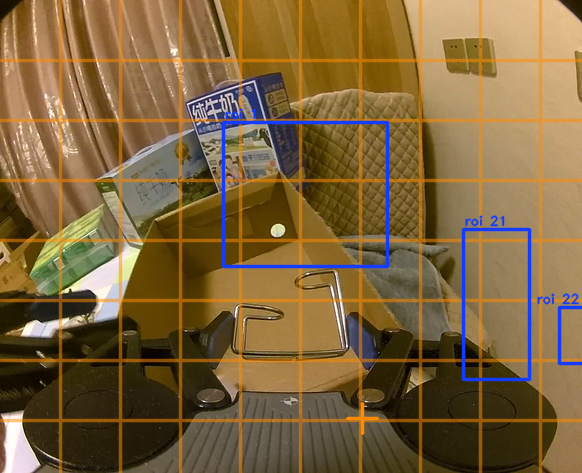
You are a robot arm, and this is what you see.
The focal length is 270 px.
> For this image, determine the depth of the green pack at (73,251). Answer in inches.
Its depth is about 21.0 inches.
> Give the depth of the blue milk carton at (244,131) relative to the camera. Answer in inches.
20.9 inches from the camera.
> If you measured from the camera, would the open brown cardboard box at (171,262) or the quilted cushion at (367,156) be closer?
The open brown cardboard box, it seems.
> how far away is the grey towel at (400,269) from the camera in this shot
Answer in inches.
25.6 inches or so.
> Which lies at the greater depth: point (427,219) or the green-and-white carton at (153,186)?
It's point (427,219).
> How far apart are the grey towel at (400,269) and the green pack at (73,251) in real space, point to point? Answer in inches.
Just about 33.2 inches.
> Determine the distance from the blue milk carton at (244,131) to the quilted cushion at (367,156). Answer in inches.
Straight line: 13.2 inches.
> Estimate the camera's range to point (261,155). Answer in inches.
It's roughly 21.7 inches from the lens.
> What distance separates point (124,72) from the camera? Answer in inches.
Approximately 42.5 inches.
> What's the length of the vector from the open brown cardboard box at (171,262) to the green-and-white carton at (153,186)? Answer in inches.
About 10.4 inches apart.
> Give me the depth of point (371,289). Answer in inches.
That's 6.2 inches.
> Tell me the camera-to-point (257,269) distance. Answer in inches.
The camera is 17.1 inches from point (257,269).
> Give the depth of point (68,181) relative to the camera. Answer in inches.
Roughly 50.5 inches.
